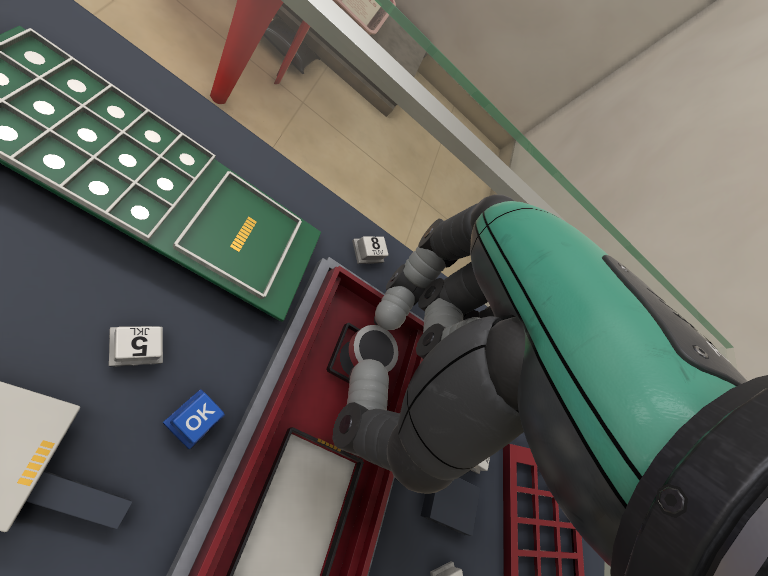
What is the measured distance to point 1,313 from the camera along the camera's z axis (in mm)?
134

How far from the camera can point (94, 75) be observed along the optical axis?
0.552 feet

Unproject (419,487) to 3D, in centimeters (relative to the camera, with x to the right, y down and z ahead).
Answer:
(1.0, 5.6, 12.0)

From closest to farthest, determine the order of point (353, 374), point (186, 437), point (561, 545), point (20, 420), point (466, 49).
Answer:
point (20, 420), point (186, 437), point (353, 374), point (561, 545), point (466, 49)

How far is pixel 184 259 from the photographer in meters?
0.160

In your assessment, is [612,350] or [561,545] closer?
[612,350]

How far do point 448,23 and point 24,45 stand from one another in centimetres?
188.3

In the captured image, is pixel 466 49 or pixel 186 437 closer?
pixel 186 437

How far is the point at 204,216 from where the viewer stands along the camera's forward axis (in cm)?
17.4

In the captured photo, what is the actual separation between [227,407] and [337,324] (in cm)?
6.0

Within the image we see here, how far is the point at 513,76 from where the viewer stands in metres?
1.812

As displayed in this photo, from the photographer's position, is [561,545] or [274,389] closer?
[274,389]

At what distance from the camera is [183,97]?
0.192 meters

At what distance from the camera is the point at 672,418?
68 millimetres

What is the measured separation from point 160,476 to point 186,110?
15.2cm

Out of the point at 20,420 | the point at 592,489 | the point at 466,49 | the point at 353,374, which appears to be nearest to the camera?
the point at 592,489

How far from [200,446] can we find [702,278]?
1.105m

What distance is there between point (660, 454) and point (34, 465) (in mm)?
151

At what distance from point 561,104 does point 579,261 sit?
205.4 centimetres

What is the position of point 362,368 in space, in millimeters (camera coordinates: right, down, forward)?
(-8, 31, 166)

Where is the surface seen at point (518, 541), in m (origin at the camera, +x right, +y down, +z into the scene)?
(0.072, 0.136, 0.228)

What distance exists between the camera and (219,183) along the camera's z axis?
0.182 meters

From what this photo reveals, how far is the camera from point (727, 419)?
5.8 cm
